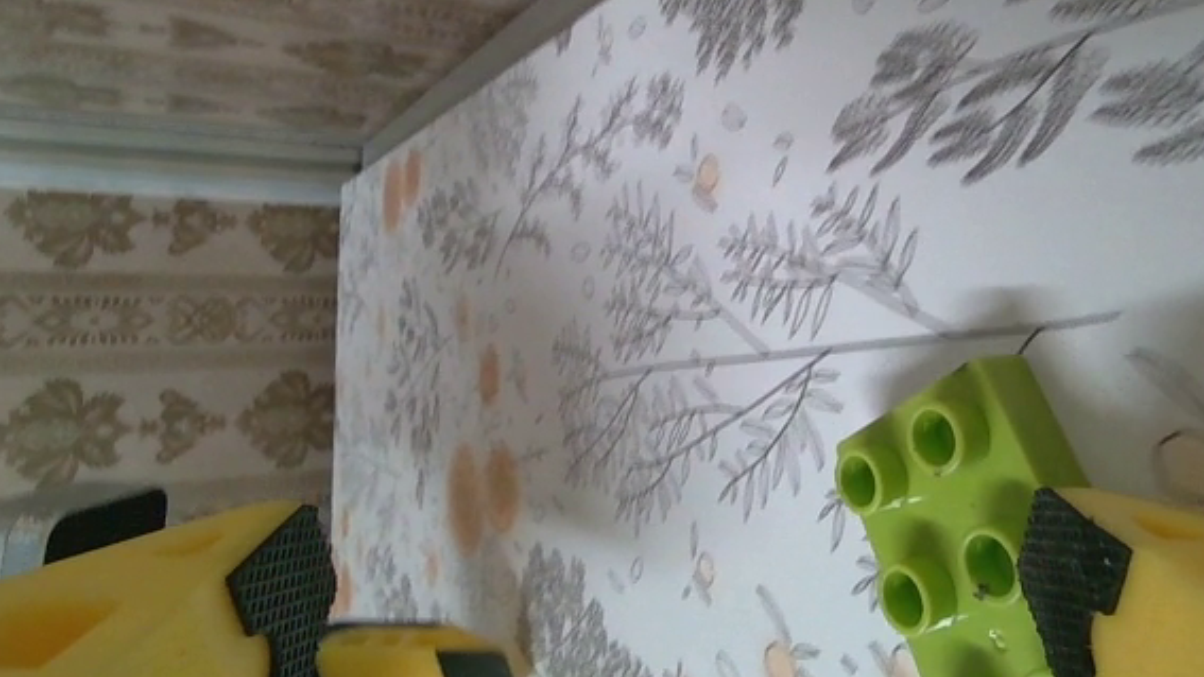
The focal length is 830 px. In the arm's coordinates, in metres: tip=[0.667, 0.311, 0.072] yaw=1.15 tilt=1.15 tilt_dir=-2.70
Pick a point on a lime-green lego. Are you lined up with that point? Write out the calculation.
Lime-green lego: pixel (965, 544)
Going straight down, the gripper lands at: (909, 505)
Offset right in the picture ≈ 0.009 m
Offset up in the picture ≈ -0.004 m
Picture right, in the arm's axes = (cos(yaw), sin(yaw)) = (cos(1.15), sin(1.15)) = (0.408, 0.913)
Picture up, in the arm's axes = (-sin(yaw), cos(yaw)) = (-0.913, 0.408)
Move = offset right * picture right + offset up * picture up = 0.009 * (0.408, 0.913) + (-0.004) * (-0.913, 0.408) = (0.007, 0.007) m
Target = tip + move = (0.667, 0.311) + (0.007, 0.007) = (0.674, 0.318) m
Distance to move = sqrt(0.007^2 + 0.007^2) = 0.010 m
Lined up (within 0.02 m)? 0.010 < 0.02, so yes
